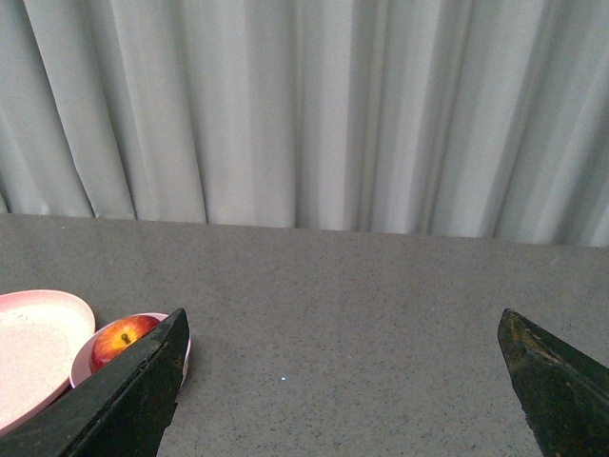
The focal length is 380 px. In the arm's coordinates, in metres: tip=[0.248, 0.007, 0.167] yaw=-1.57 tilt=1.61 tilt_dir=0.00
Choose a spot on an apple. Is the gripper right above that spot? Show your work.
Apple: pixel (122, 338)
Where the gripper would land: below the image
Gap right in the image: about -0.199 m
Gap up in the image: about 0.212 m
Image right, in the arm's axes = (cos(yaw), sin(yaw)) = (cos(-1.57), sin(-1.57)) = (0.001, -1.000)
Image up, in the arm's axes = (-sin(yaw), cos(yaw)) = (1.000, 0.001)
Move = gap right * image right + gap up * image up = -0.199 * (0.001, -1.000) + 0.212 * (1.000, 0.001) = (0.212, 0.199) m
Goal = tip + move = (0.248, 0.007) + (0.212, 0.199) = (0.460, 0.206) m
Distance to move = sqrt(0.212^2 + 0.199^2) = 0.291 m
Lined up (within 0.02 m)? 0.291 >= 0.02, so no
